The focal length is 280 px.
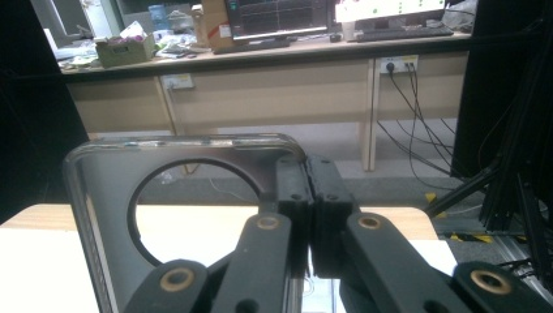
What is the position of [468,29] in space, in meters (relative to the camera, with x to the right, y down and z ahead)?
(0.914, -0.606, 1.336)

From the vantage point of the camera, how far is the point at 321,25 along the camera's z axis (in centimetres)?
165.0

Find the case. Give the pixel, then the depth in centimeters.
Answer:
[103, 196], 13.6 centimeters

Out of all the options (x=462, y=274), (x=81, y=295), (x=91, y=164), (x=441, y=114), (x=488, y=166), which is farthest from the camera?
(x=441, y=114)

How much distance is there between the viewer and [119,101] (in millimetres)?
1737

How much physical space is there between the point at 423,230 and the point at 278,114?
51.99 inches

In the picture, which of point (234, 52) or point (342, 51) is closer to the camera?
point (342, 51)

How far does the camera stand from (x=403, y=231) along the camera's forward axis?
0.414m

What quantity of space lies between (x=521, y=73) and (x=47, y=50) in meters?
1.833

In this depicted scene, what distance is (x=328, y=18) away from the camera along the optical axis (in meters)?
1.605

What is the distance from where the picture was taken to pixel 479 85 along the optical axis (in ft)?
3.603

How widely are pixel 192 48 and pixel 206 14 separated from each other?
216mm

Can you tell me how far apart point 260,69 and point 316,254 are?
154.8cm

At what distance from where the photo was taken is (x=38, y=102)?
121.3cm

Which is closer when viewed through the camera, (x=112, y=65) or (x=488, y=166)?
(x=488, y=166)

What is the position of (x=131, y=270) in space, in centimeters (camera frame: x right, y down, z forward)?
(-8.1, 6.3, 15.7)

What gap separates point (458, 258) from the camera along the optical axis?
1.089 m

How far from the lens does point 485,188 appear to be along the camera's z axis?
45.84 inches
